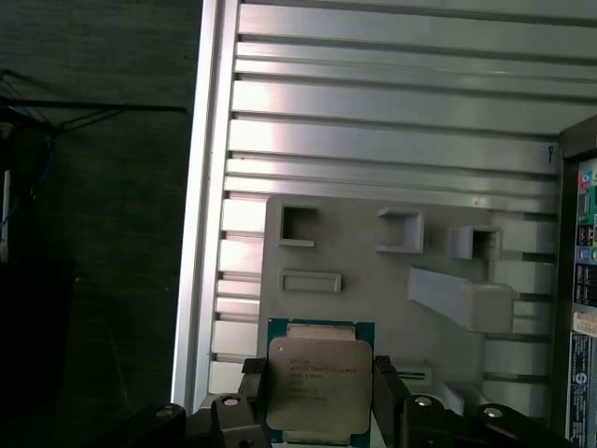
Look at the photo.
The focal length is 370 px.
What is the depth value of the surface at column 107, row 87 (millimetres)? That's 1238 millimetres.
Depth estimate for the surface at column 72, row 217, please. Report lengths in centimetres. Around 122.0 centimetres.
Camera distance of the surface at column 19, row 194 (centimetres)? Close to 106.2 centimetres.
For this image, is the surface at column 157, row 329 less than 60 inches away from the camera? Yes
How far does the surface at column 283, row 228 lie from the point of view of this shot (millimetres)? Somewhere near 326 millimetres.
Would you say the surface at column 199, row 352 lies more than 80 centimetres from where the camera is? No
